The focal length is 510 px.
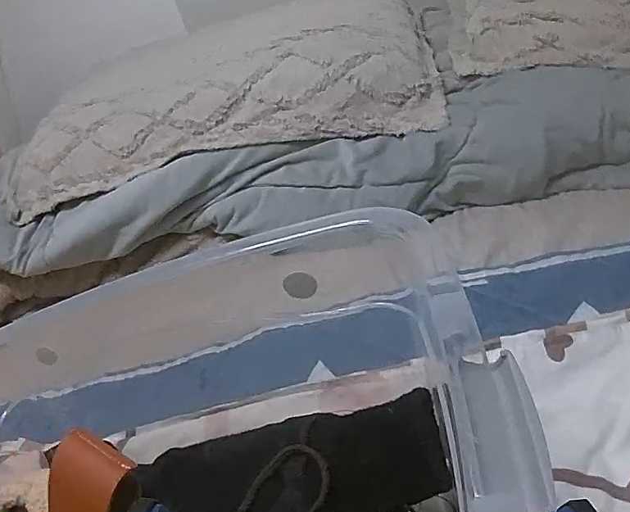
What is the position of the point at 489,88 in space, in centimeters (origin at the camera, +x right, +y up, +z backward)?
(21.5, 22.5, -60.2)

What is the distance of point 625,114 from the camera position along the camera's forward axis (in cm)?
54.6

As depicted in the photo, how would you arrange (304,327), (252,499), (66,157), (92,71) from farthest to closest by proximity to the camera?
(92,71) > (66,157) > (304,327) > (252,499)

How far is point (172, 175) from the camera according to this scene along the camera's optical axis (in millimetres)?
650

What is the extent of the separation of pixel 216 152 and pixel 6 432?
444 millimetres

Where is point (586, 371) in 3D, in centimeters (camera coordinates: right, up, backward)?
(21.6, -8.4, -35.2)

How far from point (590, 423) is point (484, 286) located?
0.596 feet

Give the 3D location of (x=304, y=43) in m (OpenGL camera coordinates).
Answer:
(-0.020, 0.292, -0.649)

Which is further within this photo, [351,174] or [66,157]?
[66,157]

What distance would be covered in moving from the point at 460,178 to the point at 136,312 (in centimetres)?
43.2

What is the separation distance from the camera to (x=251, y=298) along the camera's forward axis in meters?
0.300

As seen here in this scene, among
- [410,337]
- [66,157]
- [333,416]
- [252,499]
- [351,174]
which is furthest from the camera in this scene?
[66,157]

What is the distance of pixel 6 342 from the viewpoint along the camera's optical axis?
332 millimetres

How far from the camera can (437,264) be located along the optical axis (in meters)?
0.223

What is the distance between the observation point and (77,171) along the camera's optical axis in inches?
27.31

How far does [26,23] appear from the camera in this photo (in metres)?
0.919

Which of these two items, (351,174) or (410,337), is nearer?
(410,337)

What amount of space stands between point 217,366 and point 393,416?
0.882 ft

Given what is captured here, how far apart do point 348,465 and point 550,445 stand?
0.162 m

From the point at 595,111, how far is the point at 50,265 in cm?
77.4

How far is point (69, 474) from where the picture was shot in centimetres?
18.7

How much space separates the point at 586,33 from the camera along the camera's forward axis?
1.888 ft

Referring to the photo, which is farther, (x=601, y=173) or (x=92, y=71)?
(x=92, y=71)
